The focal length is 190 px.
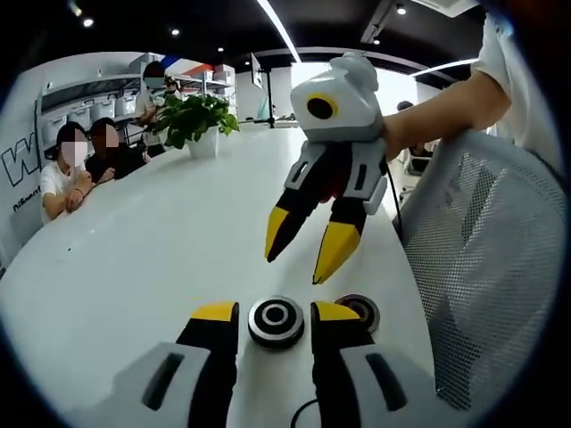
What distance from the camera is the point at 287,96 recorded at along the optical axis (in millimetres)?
4699

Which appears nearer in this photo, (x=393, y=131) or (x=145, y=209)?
(x=393, y=131)

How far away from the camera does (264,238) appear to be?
0.787 feet

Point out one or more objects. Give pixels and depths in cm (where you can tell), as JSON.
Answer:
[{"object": "mesh chair", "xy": [482, 267]}, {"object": "potted plant", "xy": [197, 120], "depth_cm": 61.4}]

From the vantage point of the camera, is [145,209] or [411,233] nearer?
[411,233]

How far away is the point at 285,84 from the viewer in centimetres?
455.1

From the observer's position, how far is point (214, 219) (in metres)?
0.285

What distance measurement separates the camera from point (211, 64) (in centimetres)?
335.7

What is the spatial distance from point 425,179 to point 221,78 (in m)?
4.717

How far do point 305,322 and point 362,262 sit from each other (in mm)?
97

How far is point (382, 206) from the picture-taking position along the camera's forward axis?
30.3cm

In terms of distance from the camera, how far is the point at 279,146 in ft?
2.632

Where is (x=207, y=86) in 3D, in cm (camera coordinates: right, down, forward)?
(-160.7, -282.8, 315.6)

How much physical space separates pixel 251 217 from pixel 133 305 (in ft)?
0.686

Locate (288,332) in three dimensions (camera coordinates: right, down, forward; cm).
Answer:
(0.5, 8.2, 11.6)

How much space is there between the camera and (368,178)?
0.441 ft

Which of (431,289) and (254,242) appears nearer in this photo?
(431,289)

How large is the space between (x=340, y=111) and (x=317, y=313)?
14.5cm
